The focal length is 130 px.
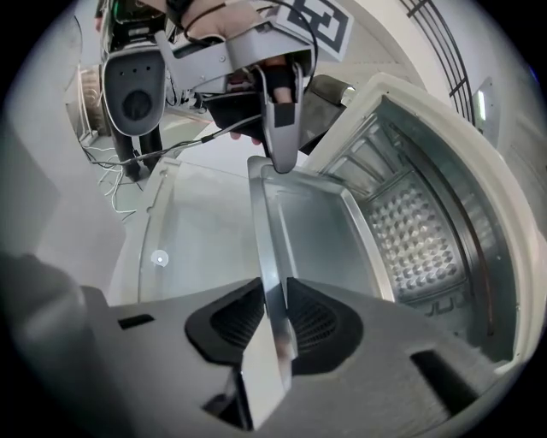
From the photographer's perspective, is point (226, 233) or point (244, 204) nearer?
point (226, 233)

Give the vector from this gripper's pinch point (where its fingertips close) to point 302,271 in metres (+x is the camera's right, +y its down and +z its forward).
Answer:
(0.038, 0.009, 0.025)

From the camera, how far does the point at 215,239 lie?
0.528 ft

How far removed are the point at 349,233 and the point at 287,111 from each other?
17.9 cm

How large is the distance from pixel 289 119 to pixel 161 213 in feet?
0.512

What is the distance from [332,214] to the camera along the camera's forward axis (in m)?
0.185

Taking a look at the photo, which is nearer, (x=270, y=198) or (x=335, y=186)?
(x=270, y=198)

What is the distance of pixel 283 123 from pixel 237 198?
13.7 centimetres

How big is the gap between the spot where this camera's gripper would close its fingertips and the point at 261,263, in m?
0.011

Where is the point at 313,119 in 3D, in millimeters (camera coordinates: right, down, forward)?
(252, -621, 703)

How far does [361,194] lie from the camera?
11.74 inches

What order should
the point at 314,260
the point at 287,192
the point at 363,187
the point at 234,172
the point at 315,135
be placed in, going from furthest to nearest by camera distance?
the point at 315,135
the point at 363,187
the point at 234,172
the point at 287,192
the point at 314,260

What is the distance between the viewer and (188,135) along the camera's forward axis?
4.379 feet

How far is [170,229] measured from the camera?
0.465 feet

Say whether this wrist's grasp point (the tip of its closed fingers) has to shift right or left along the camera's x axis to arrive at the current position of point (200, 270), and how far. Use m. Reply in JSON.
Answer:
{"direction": "left", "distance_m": 0.082}

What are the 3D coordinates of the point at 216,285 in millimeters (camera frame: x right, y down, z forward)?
(-68, 84, 133)

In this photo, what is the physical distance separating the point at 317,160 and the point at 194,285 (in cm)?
24.7

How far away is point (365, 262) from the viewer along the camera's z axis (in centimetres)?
15.7

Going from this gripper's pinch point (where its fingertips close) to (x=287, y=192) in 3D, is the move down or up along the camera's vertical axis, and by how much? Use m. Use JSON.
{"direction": "up", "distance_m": 0.082}

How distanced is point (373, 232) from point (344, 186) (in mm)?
209

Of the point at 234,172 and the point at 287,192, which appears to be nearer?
the point at 287,192

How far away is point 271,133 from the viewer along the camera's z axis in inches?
4.32

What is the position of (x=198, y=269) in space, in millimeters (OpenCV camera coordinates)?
(-91, 66, 134)

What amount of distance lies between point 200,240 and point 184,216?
0.045m

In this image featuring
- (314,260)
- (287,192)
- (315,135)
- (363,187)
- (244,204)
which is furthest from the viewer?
(315,135)

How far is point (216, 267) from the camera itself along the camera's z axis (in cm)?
14.4

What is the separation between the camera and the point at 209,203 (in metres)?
0.184
